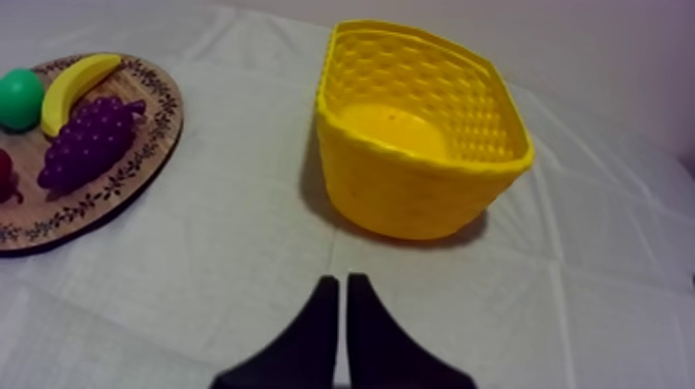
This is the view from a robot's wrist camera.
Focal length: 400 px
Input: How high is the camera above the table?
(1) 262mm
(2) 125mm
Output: 1
